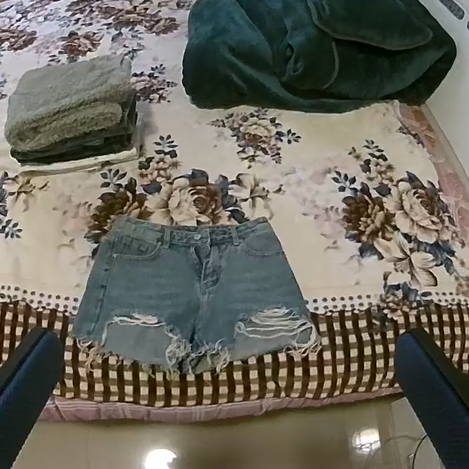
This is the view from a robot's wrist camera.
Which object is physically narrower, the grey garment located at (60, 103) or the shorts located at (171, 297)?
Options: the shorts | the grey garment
the grey garment
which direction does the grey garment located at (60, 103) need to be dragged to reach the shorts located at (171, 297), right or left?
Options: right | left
right
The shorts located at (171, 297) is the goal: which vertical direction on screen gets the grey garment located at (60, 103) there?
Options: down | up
down
